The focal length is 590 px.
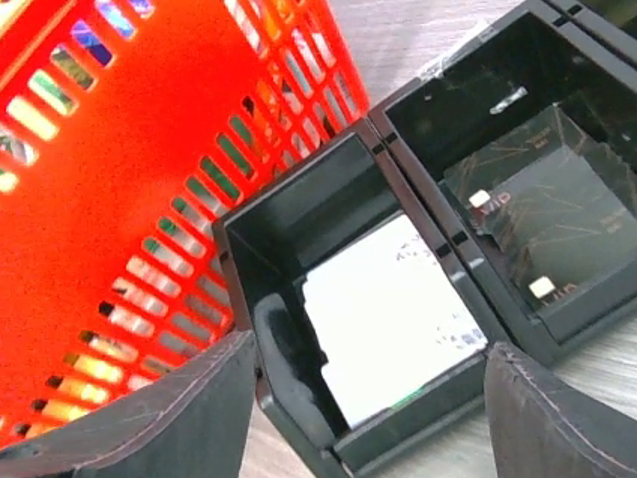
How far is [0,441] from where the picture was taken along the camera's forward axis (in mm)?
318

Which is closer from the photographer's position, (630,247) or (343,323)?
(630,247)

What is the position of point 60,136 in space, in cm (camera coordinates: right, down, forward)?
(-12.2, -4.9, 29.8)

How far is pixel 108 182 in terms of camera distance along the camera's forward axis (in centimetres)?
32.3

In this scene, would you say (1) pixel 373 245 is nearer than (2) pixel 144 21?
No

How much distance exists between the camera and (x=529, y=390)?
102mm

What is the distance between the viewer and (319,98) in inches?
16.71

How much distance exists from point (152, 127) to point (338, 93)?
0.505ft

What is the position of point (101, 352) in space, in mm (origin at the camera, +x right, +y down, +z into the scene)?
(-125, 66, 349)

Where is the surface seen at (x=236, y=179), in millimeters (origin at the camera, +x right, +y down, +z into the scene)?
(-51, -37, 387)

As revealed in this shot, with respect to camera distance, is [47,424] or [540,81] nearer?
[47,424]

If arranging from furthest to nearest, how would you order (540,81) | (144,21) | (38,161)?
(540,81) > (144,21) > (38,161)

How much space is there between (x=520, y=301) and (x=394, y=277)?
9.8cm

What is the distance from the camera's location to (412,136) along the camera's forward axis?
1.208ft

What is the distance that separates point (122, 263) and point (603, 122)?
0.939 feet

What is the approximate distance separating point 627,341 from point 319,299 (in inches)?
7.13

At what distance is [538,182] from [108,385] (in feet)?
0.93

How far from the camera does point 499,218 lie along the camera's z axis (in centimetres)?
34.7

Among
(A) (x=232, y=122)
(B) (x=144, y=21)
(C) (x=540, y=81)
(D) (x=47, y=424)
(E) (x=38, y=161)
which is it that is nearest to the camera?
(E) (x=38, y=161)

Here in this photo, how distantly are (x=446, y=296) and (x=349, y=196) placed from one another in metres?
0.10

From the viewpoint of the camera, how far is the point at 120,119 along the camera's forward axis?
31.8cm

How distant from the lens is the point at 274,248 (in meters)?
0.40

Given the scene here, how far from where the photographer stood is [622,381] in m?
0.27
